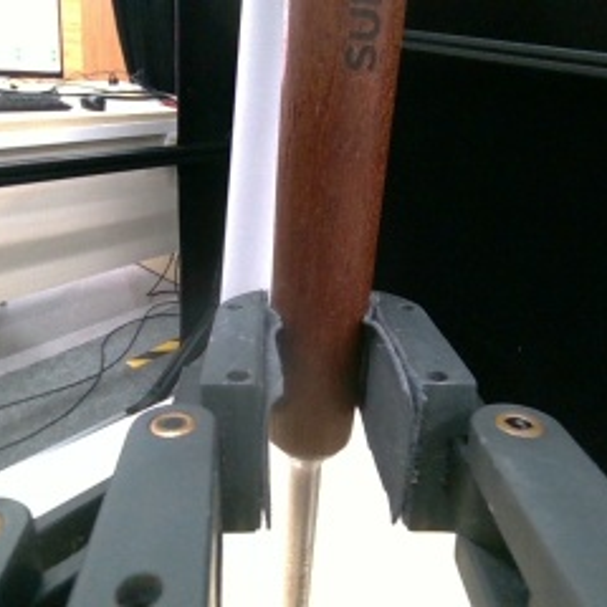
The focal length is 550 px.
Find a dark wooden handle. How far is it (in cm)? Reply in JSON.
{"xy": [347, 31], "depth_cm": 8.0}
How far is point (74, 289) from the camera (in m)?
2.162
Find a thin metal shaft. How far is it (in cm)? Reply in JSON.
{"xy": [304, 469], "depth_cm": 11.0}
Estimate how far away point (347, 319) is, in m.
0.095
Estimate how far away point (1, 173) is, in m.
1.011
